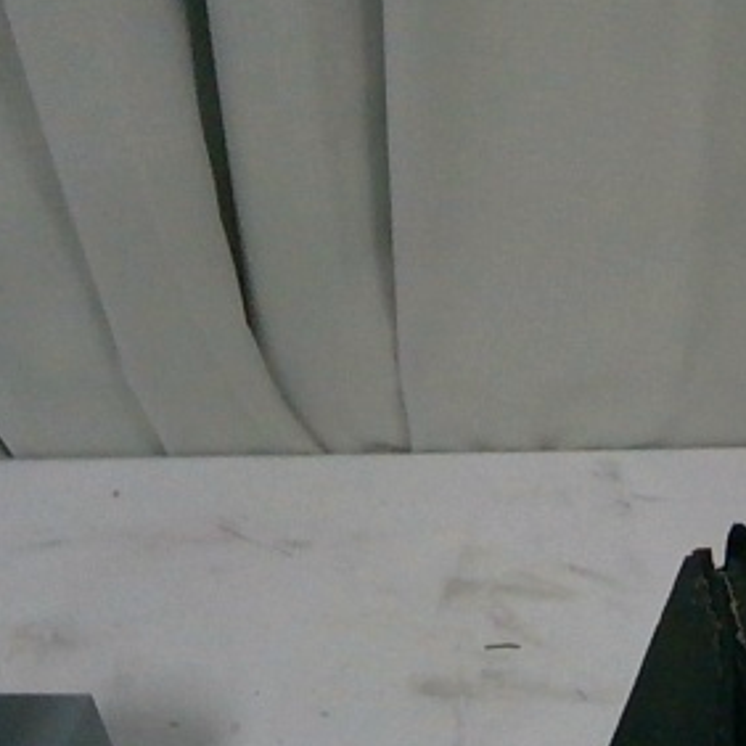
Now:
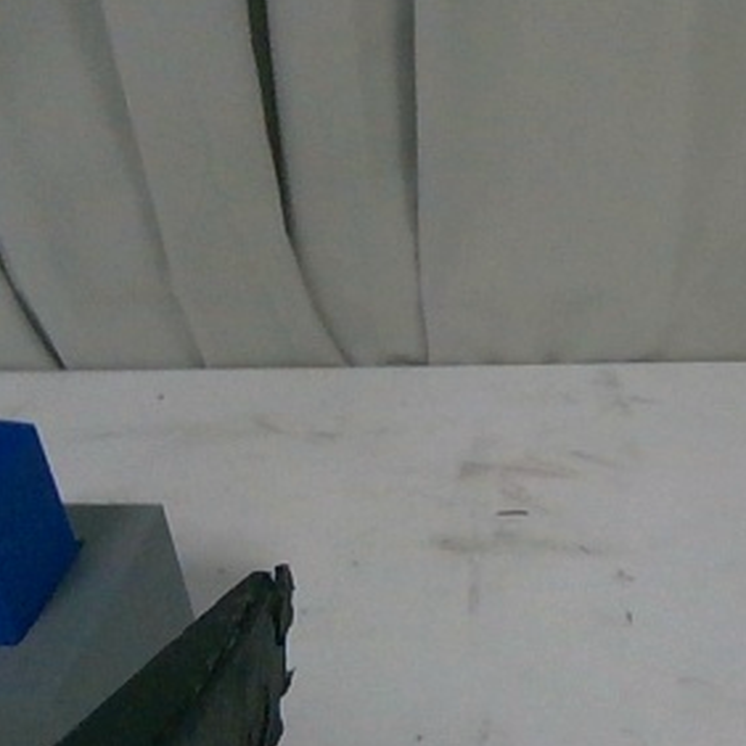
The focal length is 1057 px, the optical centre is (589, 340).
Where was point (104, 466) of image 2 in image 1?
[49, 584]
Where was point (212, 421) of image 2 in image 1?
[171, 525]
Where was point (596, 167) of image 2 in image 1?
[595, 253]
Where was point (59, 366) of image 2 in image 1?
[5, 454]
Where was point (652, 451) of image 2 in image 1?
[657, 564]
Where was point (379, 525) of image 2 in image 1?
[352, 661]
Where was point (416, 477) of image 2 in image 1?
[395, 598]
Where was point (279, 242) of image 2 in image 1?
[239, 334]
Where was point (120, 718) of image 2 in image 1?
on the gripper
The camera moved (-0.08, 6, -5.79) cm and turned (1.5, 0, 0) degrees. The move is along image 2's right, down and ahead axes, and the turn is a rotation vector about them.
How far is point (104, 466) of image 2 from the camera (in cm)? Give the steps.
Match in image 1: (49, 584)
Lens distortion: small
Without the rotation = (49, 584) rotated by (-1.5, 0, 0) degrees = (46, 613)
Disparity in y = 613 - 466 = 147 px
Pixels from centre = 613 - 340 = 273 px
Depth = (focal length · move down - pixels from centre · move ahead) / disparity = (1057 · 6 - 273 · (-5.79)) / 147 = (6342 - (-1580.67)) / 147 = 7922.67 / 147 = 53.9 cm
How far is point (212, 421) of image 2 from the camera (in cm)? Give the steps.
Match in image 1: (171, 525)
Lens distortion: small
Without the rotation = (171, 525) rotated by (-1.5, 0, 0) degrees = (169, 554)
Disparity in y = 554 - 421 = 133 px
Pixels from centre = 554 - 340 = 214 px
Depth = (focal length · move down - pixels from centre · move ahead) / disparity = (1057 · 6 - 214 · (-5.79)) / 133 = (6342 - (-1239.06)) / 133 = 7581.06 / 133 = 57.0 cm
